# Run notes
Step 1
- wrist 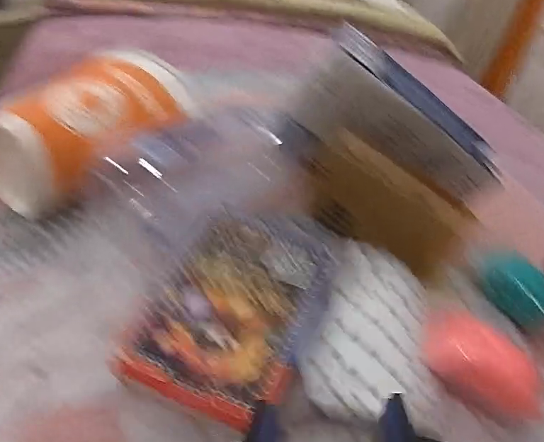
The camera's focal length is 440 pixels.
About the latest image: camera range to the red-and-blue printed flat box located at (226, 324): 15.7 cm
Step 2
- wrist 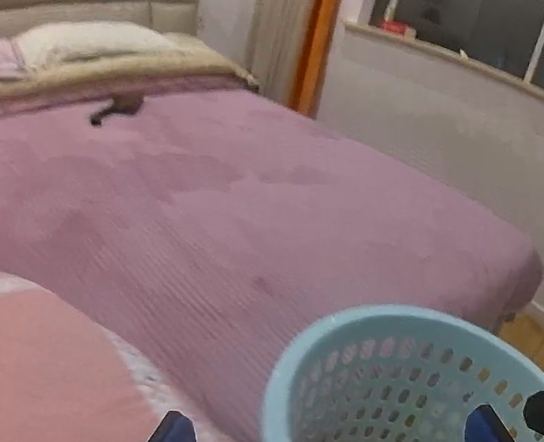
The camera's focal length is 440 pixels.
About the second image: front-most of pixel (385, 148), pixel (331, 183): Pixel (331, 183)
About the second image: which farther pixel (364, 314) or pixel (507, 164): Pixel (507, 164)
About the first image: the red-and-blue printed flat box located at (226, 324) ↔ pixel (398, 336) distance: 6.9 cm
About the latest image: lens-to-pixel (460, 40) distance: 178.9 cm
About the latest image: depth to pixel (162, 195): 84.3 cm
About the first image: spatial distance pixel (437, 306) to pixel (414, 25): 181.1 cm
